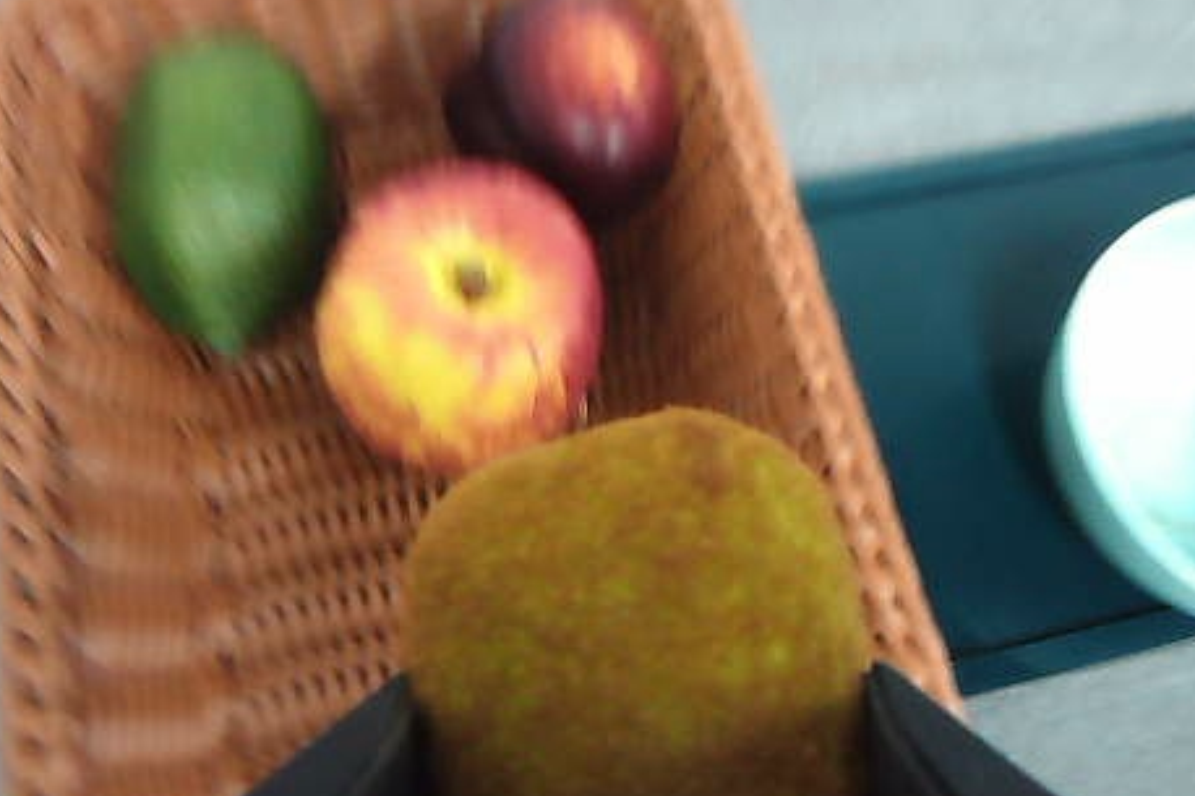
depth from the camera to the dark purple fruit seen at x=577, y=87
29.6 centimeters
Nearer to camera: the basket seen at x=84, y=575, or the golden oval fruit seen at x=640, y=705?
the golden oval fruit
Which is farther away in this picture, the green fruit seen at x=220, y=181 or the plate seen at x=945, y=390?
the plate
